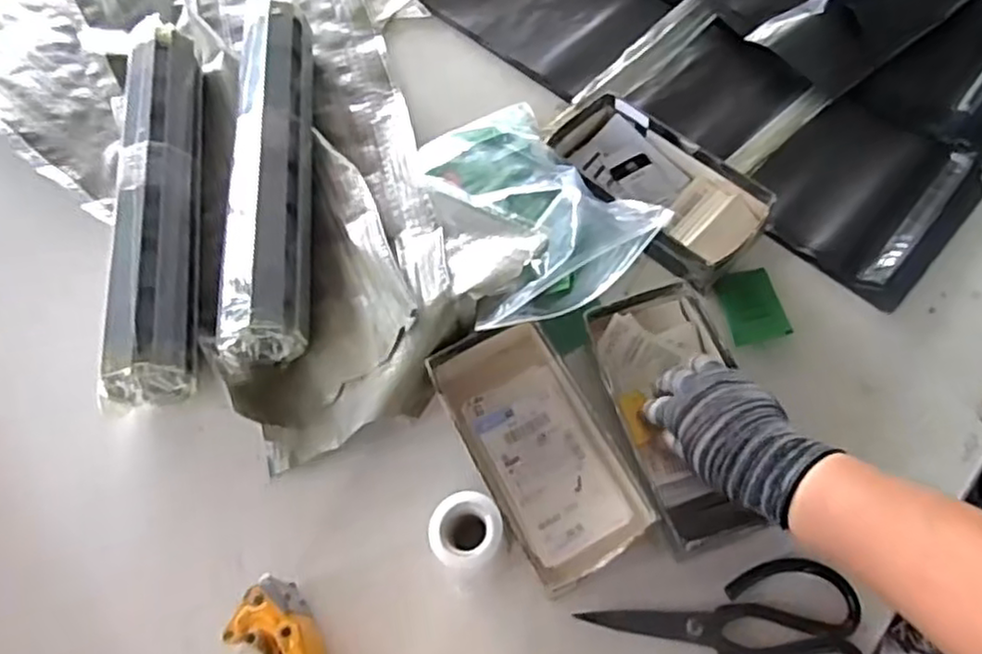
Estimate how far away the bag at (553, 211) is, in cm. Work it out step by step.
Edge pixels: (420, 151), (671, 216)
True size ~ 25.5 cm
Size in the image = sqrt((671 - 420)**2 + (216 - 151)**2) = 259 px
Focal length ~ 710 px
Distance from the camera = focal length * true size / size in the image = 710 * 25.5 / 259 = 69.9 cm
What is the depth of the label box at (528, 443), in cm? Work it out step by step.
Edge pixels: (474, 341), (607, 563)
True size ~ 21.8 cm
Size in the image = sqrt((607 - 474)**2 + (563 - 341)**2) = 259 px
Distance from the camera = focal length * true size / size in the image = 710 * 21.8 / 259 = 59.8 cm
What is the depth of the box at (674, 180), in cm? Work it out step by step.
Edge pixels: (554, 128), (747, 249)
True size ~ 23.5 cm
Size in the image = sqrt((747 - 554)**2 + (249 - 128)**2) = 228 px
Distance from the camera = focal length * true size / size in the image = 710 * 23.5 / 228 = 73.2 cm
